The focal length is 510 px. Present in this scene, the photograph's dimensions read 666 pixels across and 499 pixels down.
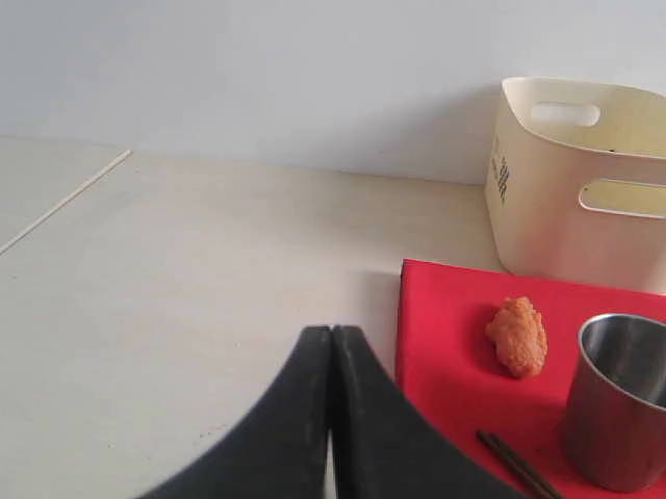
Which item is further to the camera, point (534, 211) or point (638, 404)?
point (534, 211)

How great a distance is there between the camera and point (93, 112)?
71.8 centimetres

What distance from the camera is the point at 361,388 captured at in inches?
3.43

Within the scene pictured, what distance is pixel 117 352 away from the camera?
0.39 meters

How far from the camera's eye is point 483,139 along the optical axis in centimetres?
65.4

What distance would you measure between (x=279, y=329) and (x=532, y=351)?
19.5 centimetres

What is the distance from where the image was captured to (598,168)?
416mm

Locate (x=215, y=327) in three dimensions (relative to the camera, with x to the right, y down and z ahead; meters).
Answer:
(-0.095, 0.084, 0.423)

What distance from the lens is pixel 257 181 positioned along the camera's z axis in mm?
667

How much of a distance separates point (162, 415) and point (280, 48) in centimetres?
45.8

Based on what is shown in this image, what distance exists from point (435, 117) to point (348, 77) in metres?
0.12

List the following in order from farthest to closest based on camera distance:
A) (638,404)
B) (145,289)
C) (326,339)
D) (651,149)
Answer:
1. (651,149)
2. (145,289)
3. (638,404)
4. (326,339)

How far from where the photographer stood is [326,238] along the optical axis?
550 mm

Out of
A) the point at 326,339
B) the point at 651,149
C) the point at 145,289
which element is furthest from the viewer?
the point at 651,149

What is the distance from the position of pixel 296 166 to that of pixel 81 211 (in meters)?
0.27

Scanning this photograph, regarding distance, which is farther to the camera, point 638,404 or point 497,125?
point 497,125

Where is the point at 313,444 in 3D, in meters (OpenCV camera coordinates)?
(-0.002, 0.030, 0.071)

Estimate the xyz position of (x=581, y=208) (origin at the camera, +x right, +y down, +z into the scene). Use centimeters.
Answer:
(21.3, -1.5, 44.1)

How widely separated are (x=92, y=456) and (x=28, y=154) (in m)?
0.53

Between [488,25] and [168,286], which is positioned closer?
[168,286]

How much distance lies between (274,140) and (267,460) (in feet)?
2.13

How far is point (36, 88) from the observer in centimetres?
71.2

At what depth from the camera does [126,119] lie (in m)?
0.71
